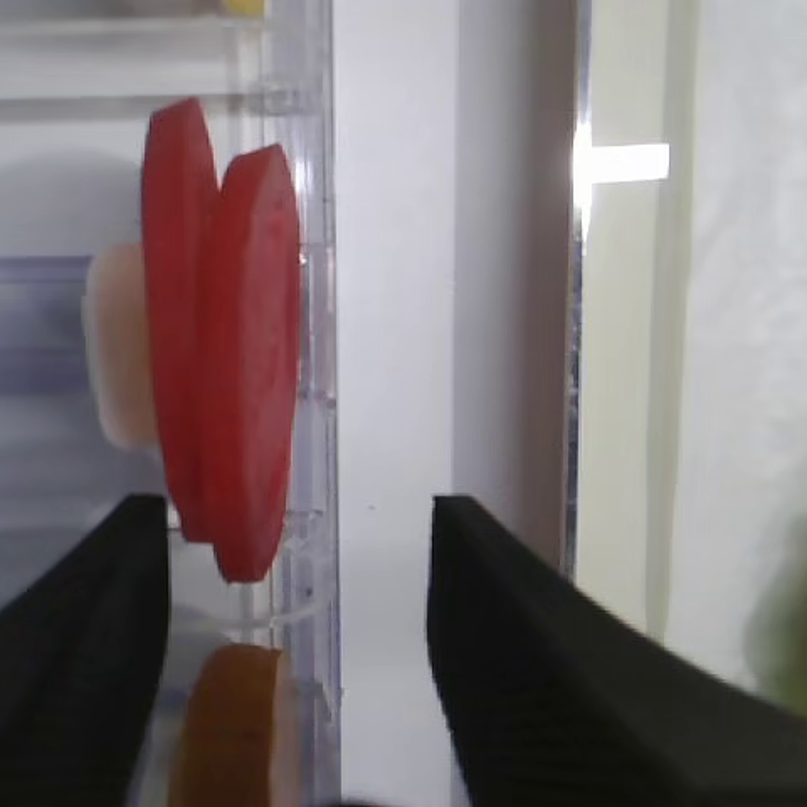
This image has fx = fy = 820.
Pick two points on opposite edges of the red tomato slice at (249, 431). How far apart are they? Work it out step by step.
Real size ≈ 7.6 cm
Endpoints: (249, 155), (249, 580)
Apparent size = 580 - 155 = 425 px
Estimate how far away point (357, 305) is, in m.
0.208
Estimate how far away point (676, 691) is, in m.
0.069
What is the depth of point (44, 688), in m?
0.069
